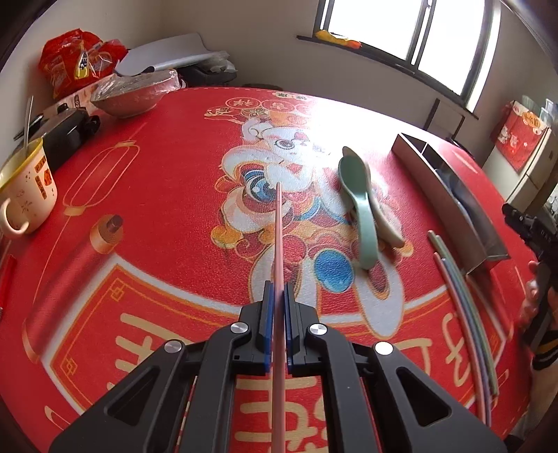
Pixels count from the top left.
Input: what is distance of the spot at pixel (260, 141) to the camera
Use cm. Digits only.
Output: 28
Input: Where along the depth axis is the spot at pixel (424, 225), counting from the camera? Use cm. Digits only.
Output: 22
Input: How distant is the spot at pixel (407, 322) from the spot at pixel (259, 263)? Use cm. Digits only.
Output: 13
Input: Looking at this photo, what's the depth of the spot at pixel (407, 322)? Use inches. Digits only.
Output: 6
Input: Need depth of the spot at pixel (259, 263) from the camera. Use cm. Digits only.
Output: 16
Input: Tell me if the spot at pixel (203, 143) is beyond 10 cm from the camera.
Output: Yes
